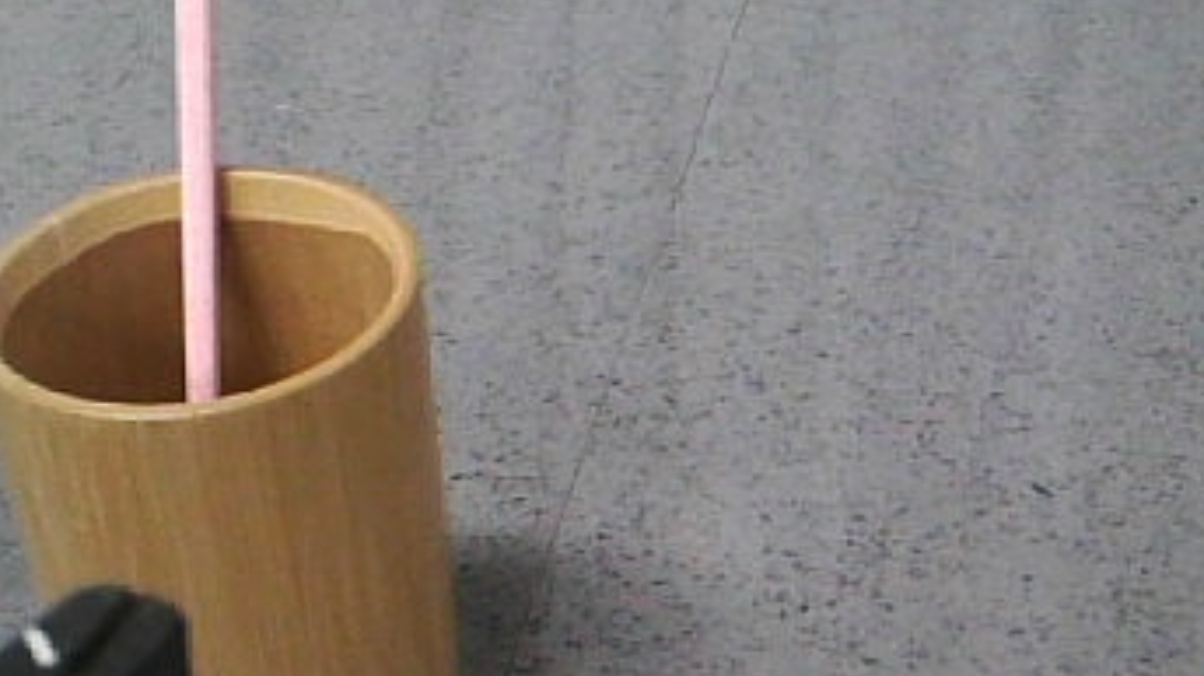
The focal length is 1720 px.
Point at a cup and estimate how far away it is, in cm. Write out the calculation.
Pixel: (274, 509)
Endpoints: (32, 561), (442, 517)
Apparent size = √((442 - 32)² + (561 - 517)²) = 412 px
Physical size ≈ 7.6 cm
Distance = focal length × physical size / apparent size = 1720 × 7.6 / 412 = 31.7 cm
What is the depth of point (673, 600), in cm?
42.8
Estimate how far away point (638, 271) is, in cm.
54.8
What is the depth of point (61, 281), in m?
0.34
